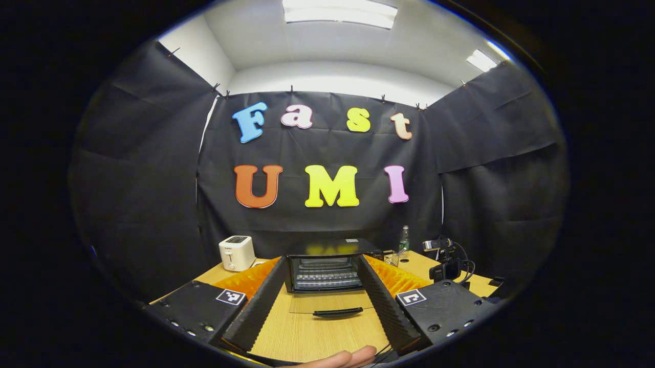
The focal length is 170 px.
Q1. Report the depth value at point column 256, row 219. Answer in centimetres.
A1. Approx. 85.9 centimetres.

Q2. Who is nearer to the camera, point column 243, row 266 or point column 307, row 187?
A2. Point column 243, row 266.

Q3. What distance separates point column 411, row 129 from the camera, in centimetres?
A3. Approx. 107.1 centimetres.

Q4. Need the farther of point column 369, row 81 and point column 313, row 141 from the camera.
A4. Point column 369, row 81.

